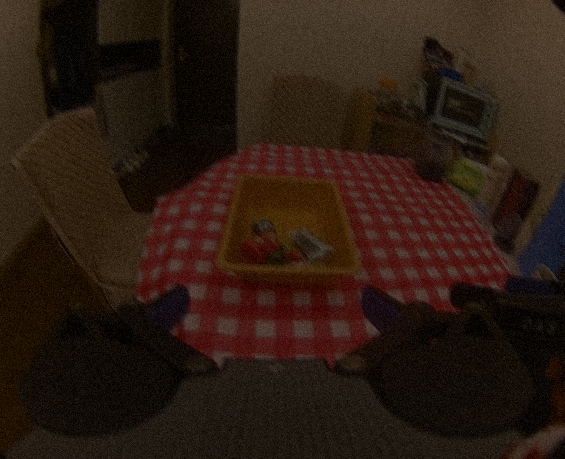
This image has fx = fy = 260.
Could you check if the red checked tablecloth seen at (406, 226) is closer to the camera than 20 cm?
No.

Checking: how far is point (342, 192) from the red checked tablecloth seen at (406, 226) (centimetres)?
19.4

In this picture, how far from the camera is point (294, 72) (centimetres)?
141.8

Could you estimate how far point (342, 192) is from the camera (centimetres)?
67.7

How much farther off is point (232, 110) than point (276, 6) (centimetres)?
187.5

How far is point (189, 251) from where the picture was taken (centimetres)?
47.2

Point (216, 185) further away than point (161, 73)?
No.

